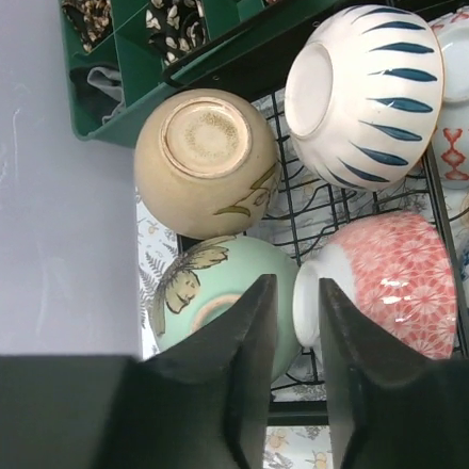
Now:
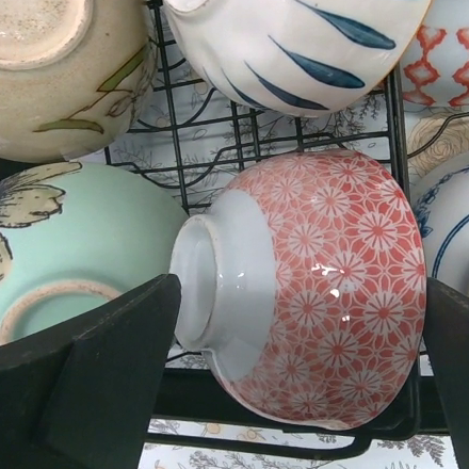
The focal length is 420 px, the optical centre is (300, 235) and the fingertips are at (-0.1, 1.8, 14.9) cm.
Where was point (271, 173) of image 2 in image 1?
[348, 229]
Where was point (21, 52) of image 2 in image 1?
[214, 169]
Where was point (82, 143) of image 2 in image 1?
[236, 224]
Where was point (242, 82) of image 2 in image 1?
[336, 169]
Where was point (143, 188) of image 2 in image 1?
[273, 250]
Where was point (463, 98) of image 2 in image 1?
out of view
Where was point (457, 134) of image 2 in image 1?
out of view
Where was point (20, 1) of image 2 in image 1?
[216, 144]
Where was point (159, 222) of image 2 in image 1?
[284, 274]
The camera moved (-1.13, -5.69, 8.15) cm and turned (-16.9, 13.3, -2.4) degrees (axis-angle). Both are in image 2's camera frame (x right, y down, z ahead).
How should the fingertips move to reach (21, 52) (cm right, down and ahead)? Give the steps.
Match in image 1: (214, 169)
Lens distortion: small
With the camera's turn undone = (214, 169) rotated by (16.9, -13.3, 2.4) degrees = (96, 12)
Disparity in x = 96 - 21 = 75 px
Pixels from centre = 96 - 300 = -204 px
Depth = (focal length * move right - pixels from centre * move ahead) / disparity = (420 * (-1.13) - (-204) * 8.15) / 75 = (-474.6 - (-1662.6)) / 75 = 1188 / 75 = 15.8 cm
Right of the camera ≈ -10.7 cm
Down from the camera ≈ -6.9 cm
From the fingertips = (right, down, depth) - fingertips = (-10.7, -6.9, 15.8) - (-0.1, 1.8, 14.9) = (-10.6, -8.7, 0.9) cm
Would the fingertips close on that exact spot? no
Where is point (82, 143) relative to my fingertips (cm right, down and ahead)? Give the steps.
Match in image 1: (236, 224)
Lens distortion: small
With the camera's turn undone = (236, 224) rotated by (16.9, -13.3, 2.4) degrees = (126, 84)
Disparity in y = 84 - 143 = -59 px
Pixels from centre = 84 - 235 = -151 px
Depth = (focal length * move down - pixels from centre * move ahead) / disparity = (420 * (-5.69) - (-151) * 8.15) / (-59) = (-2389.8 - (-1230.65)) / (-59) = -1159.15 / (-59) = 19.6 cm
Right of the camera ≈ -10.3 cm
Down from the camera ≈ -4.4 cm
From the fingertips = (right, down, depth) - fingertips = (-10.3, -4.4, 19.6) - (-0.1, 1.8, 14.9) = (-10.2, -6.2, 4.7) cm
Would the fingertips close on that exact spot? no
